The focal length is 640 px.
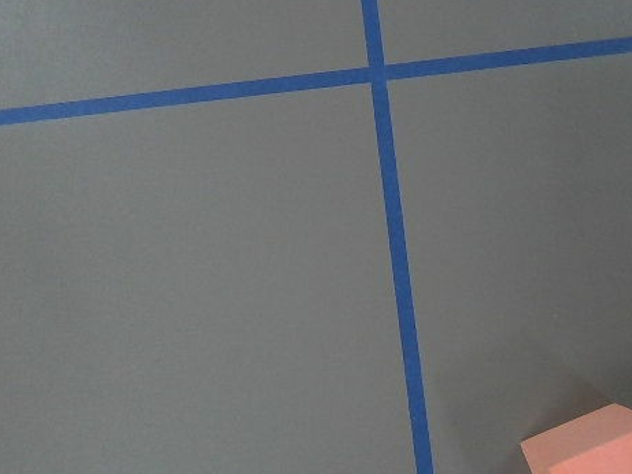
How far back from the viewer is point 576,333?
0.380 metres

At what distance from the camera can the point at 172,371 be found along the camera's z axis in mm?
397

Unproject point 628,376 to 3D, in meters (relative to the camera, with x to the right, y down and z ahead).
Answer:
(0.190, 0.085, 0.375)

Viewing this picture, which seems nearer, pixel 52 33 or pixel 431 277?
pixel 431 277

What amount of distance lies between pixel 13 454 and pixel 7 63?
9.71 inches

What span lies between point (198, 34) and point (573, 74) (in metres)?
0.240

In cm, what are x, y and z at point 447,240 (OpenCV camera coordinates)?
(8.2, 0.2, 39.1)

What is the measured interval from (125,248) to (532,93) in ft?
0.896

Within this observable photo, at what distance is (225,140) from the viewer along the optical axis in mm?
407

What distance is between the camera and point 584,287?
382mm

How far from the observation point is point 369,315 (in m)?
0.390

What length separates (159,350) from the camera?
0.398 meters

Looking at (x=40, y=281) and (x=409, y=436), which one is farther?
(x=40, y=281)

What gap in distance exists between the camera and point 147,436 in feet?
1.294

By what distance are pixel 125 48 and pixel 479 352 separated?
11.60 inches

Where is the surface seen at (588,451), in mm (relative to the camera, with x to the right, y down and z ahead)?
(138, 109, 314)

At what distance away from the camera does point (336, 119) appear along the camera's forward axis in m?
0.402

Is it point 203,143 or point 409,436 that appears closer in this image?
point 409,436

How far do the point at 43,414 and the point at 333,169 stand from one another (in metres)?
0.235

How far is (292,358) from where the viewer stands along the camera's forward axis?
0.392m

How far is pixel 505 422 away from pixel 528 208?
0.132 m
